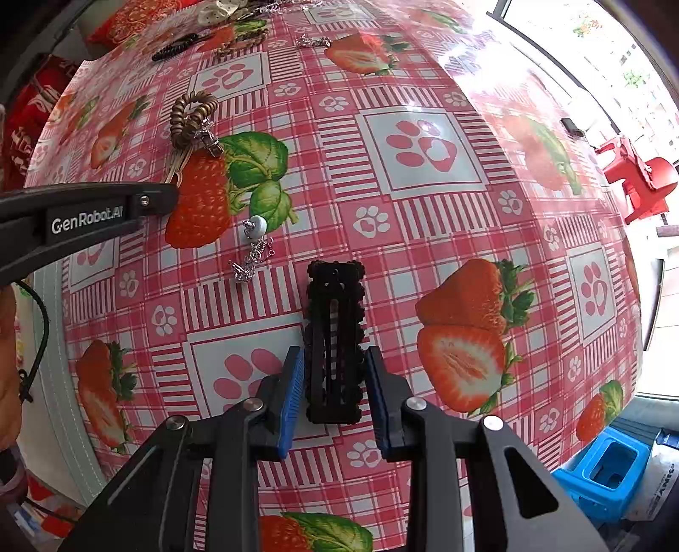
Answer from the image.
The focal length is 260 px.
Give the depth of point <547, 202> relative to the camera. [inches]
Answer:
approximately 5.3 inches
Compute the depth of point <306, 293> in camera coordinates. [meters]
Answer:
approximately 0.129 meters
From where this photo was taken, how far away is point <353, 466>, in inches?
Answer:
approximately 4.6 inches
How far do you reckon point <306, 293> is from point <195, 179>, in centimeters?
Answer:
approximately 10.5 centimeters
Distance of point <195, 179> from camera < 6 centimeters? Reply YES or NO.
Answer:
NO
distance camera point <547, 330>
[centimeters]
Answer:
approximately 12.3 centimeters
